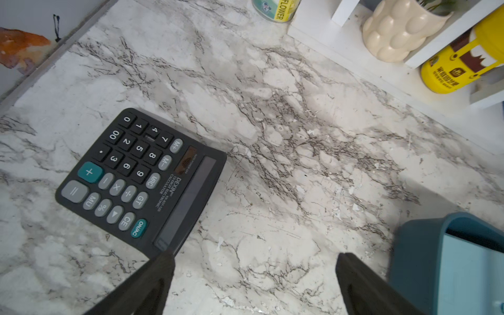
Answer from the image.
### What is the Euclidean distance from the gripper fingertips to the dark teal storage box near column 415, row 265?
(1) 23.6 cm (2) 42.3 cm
1

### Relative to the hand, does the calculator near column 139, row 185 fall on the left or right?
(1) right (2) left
2

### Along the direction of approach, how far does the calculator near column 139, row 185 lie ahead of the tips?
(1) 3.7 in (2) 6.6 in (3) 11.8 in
1

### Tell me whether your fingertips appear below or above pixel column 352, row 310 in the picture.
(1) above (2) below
1

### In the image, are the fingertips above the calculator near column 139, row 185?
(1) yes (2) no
2

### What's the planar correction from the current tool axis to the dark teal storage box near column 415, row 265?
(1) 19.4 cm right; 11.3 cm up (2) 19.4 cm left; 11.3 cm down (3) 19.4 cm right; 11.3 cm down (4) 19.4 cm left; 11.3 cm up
3

